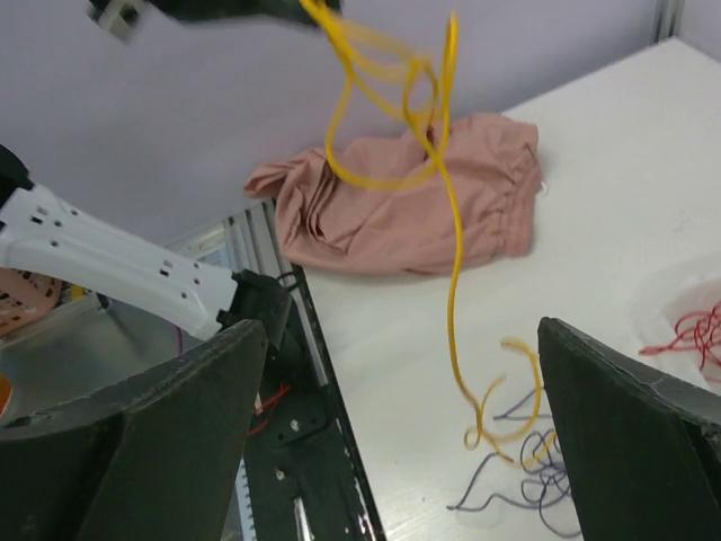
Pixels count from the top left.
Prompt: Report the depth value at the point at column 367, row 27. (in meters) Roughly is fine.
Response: Roughly 0.66 m from the viewpoint.

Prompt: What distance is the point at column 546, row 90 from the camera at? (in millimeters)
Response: 790 mm from the camera.

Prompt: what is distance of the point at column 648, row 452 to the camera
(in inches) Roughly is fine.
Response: Its depth is about 3 in.

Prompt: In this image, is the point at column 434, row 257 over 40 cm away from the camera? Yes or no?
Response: yes

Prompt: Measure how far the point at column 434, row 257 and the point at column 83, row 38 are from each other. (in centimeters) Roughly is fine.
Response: Best guess: 48 cm.

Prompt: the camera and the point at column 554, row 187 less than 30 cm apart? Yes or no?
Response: no

